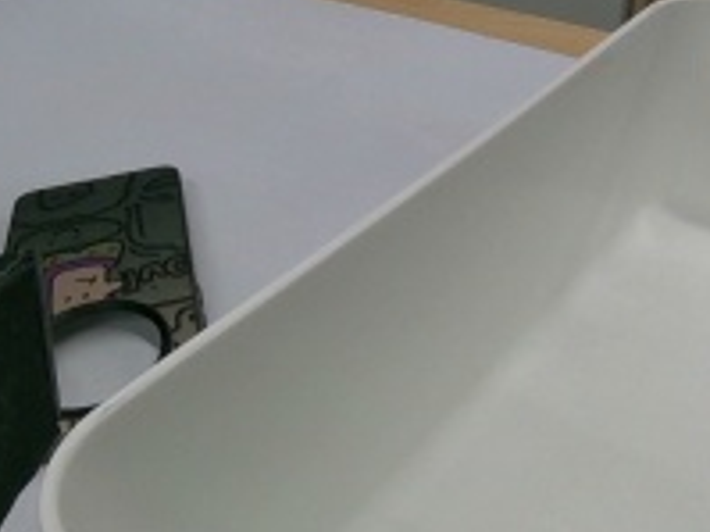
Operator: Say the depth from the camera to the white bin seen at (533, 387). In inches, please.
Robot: I'd estimate 10.1 inches.
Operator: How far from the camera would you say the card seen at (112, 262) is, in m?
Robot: Somewhere near 0.317 metres.
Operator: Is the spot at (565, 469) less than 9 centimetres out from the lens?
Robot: no
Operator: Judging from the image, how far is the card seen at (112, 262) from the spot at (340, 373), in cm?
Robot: That's roughly 16.0 centimetres.
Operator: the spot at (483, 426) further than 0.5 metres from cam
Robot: no
